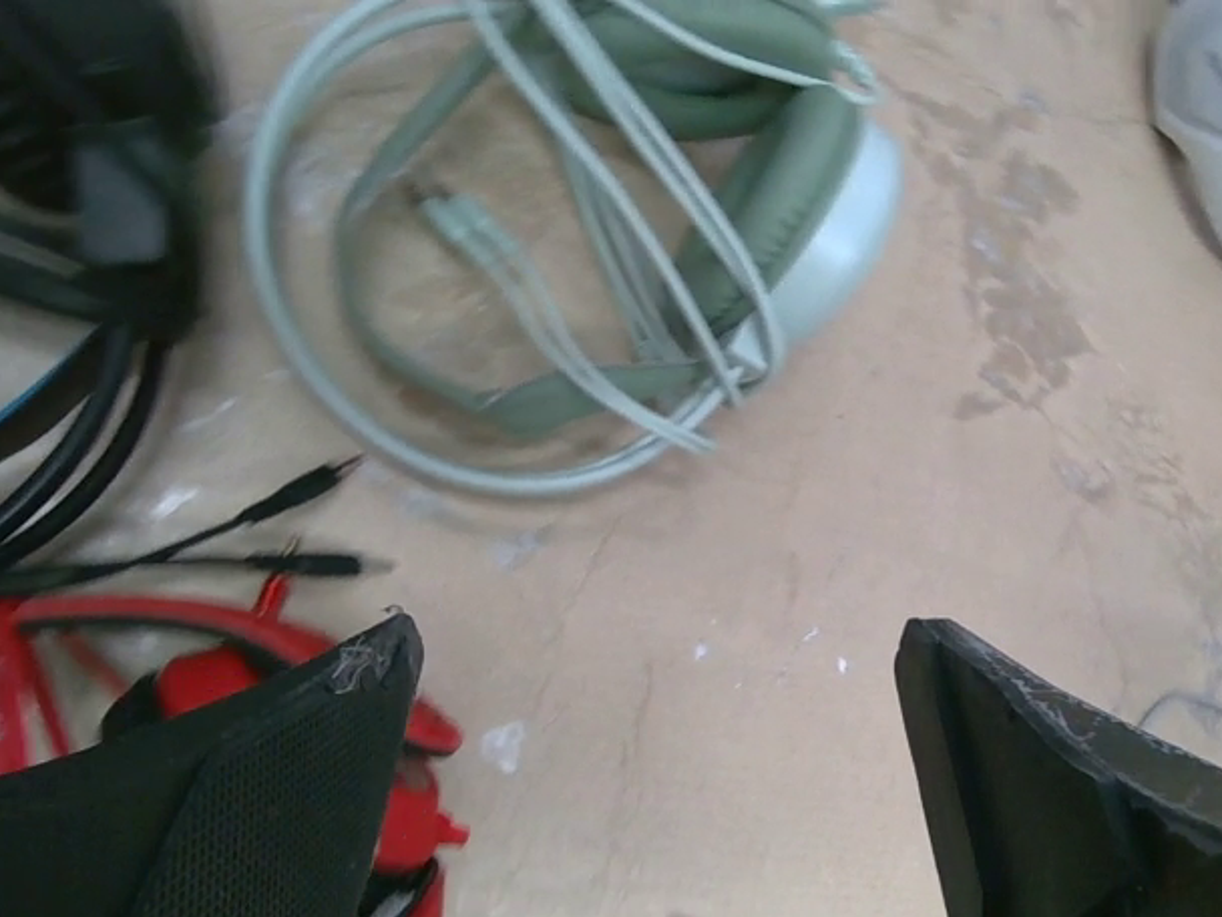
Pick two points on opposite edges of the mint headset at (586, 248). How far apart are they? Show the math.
Actual size ≈ 20.9 cm
Endpoints: (248, 248), (881, 248)
Size in the image = 881 − 248 = 633 px
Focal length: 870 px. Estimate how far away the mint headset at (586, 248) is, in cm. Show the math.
Depth = focal length × actual size ÷ size in the image = 870 × 20.9 ÷ 633 = 28.7 cm
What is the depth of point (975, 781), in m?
0.107
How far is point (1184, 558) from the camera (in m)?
0.514
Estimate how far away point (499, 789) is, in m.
0.305
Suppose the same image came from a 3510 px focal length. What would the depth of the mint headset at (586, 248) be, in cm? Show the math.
Depth = focal length × actual size ÷ size in the image = 3510 × 20.9 ÷ 633 = 115.9 cm
